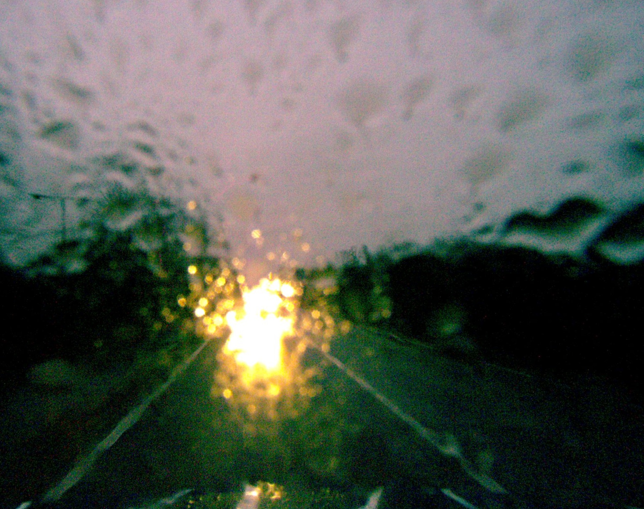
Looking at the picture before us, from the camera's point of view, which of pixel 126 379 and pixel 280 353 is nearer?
pixel 126 379

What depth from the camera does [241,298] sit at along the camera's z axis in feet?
208

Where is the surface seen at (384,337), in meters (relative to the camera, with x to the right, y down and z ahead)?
(2.52, 3.50, 16.16)

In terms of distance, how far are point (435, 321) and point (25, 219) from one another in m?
19.8

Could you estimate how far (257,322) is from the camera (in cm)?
2851

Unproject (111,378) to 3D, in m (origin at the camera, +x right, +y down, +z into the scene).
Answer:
(-4.85, 2.84, 7.78)

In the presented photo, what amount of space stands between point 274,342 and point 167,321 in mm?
13484

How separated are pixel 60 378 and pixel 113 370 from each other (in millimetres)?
1212

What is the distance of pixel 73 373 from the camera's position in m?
8.20

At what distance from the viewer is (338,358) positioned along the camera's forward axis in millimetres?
9463

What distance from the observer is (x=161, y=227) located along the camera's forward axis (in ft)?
216

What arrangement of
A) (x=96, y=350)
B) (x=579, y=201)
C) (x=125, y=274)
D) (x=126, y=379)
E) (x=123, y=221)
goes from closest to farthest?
(x=126, y=379) < (x=96, y=350) < (x=579, y=201) < (x=125, y=274) < (x=123, y=221)

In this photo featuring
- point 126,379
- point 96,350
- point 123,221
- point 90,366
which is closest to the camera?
point 126,379

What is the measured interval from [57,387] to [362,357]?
23.7 feet

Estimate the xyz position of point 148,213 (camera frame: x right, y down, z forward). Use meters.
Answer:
(-28.26, -6.84, 58.57)

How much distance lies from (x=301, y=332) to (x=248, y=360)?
22.2ft

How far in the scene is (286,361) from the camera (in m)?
9.08

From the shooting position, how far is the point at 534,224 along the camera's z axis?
3605 centimetres

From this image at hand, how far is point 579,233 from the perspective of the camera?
2677 centimetres

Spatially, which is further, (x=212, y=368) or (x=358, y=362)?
(x=358, y=362)

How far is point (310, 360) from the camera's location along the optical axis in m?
8.96

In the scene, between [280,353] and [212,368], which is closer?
[212,368]

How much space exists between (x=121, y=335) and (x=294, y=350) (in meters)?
9.11
